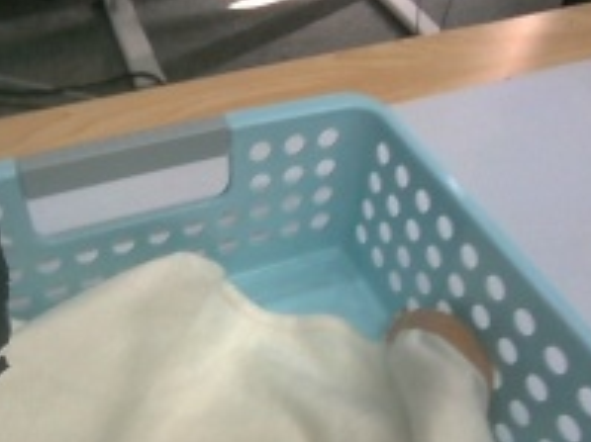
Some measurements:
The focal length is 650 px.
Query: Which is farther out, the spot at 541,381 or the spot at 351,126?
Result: spot at 351,126
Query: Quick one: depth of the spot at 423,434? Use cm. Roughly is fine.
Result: 21
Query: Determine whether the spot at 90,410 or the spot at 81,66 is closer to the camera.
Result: spot at 90,410
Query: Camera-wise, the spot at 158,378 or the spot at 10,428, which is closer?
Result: spot at 10,428
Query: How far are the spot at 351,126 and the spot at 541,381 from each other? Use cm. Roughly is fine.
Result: 12
